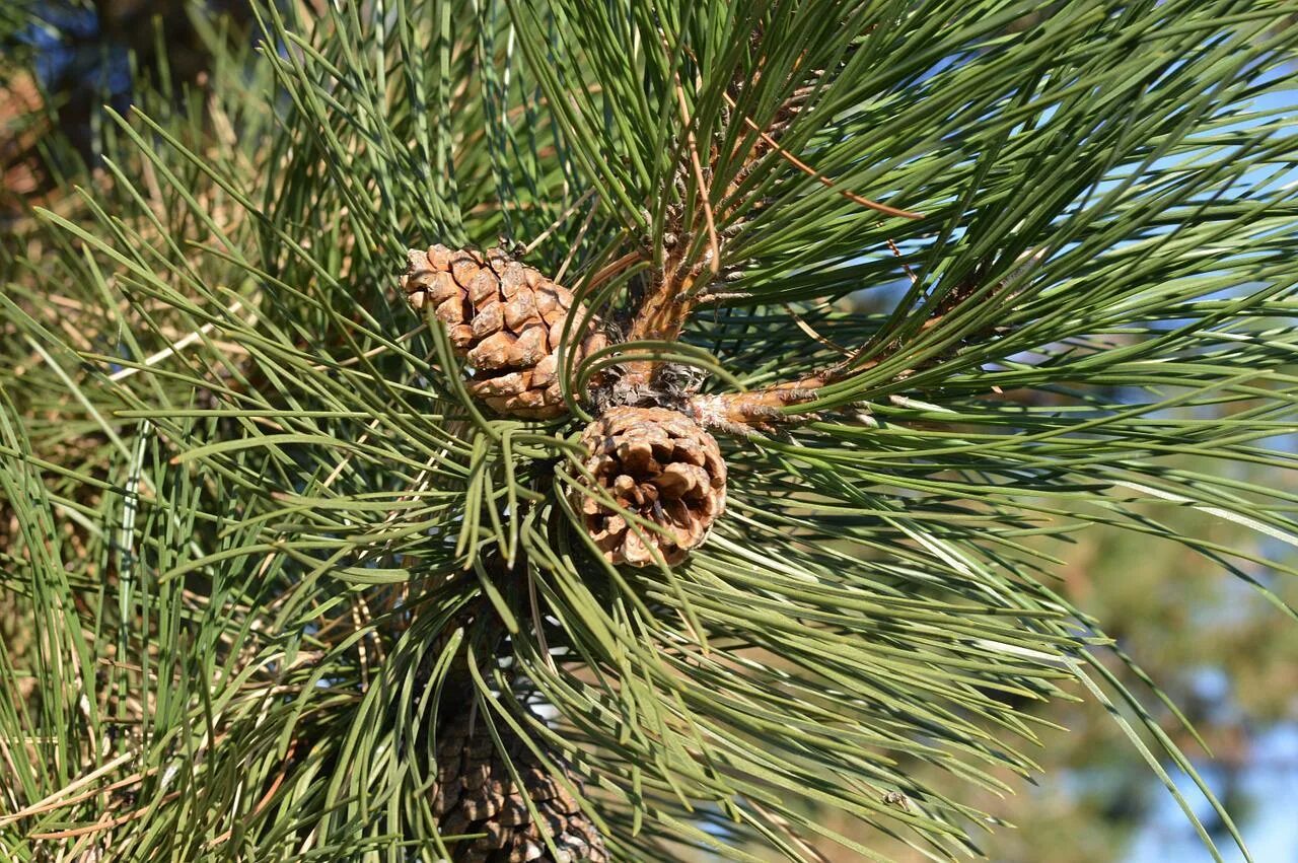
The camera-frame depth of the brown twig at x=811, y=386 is 0.52 meters.
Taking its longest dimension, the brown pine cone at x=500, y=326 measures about 0.06 meters.
